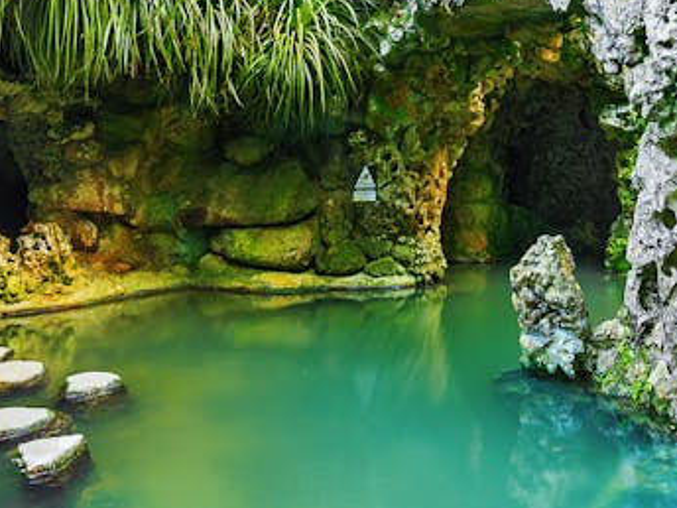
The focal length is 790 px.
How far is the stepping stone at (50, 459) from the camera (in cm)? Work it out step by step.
Edge pixels: (12, 462), (88, 449)
Real size: about 36.0 cm
Size in the image = sqrt((88 - 12)^2 + (462 - 449)^2) = 77 px
Depth = focal length * real size / size in the image = 790 * 36.0 / 77 = 369.4 cm
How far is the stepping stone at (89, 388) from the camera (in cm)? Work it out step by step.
Edge pixels: (62, 391), (123, 384)
Real size: about 37.1 cm
Size in the image = sqrt((123 - 62)^2 + (391 - 384)^2) = 61 px
Depth = focal length * real size / size in the image = 790 * 37.1 / 61 = 480.5 cm
